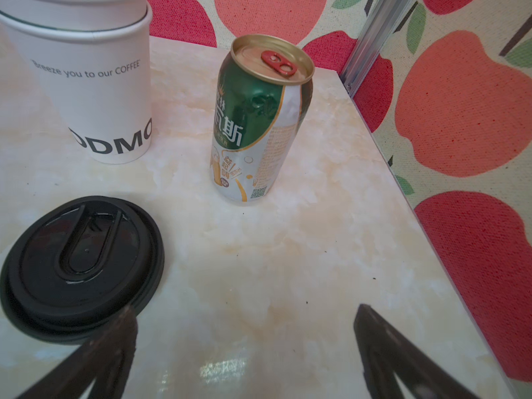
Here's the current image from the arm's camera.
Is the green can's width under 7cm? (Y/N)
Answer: Y.
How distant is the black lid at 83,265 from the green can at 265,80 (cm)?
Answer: 14.8cm.
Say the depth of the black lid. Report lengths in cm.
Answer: 13.5cm.
